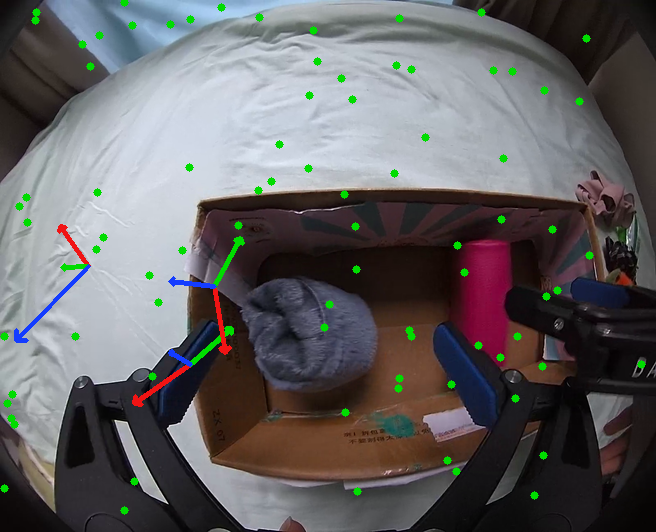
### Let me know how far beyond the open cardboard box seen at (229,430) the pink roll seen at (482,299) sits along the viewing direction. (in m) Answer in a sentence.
The extra depth of the pink roll seen at (482,299) over the open cardboard box seen at (229,430) is 0.035 m.

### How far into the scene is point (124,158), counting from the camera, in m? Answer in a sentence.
The camera sees point (124,158) at a depth of 0.290 m.

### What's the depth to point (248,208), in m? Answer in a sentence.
The estimated depth of point (248,208) from the camera is 0.151 m.

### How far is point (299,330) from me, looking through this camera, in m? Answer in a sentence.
The camera depth at point (299,330) is 0.146 m.

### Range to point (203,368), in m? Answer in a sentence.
Point (203,368) appears at a camera distance of 0.089 m.

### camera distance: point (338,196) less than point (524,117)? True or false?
true

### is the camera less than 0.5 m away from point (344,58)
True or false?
true

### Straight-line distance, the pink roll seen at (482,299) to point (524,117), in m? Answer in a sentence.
The distance separating the pink roll seen at (482,299) and point (524,117) is roughly 0.317 m.

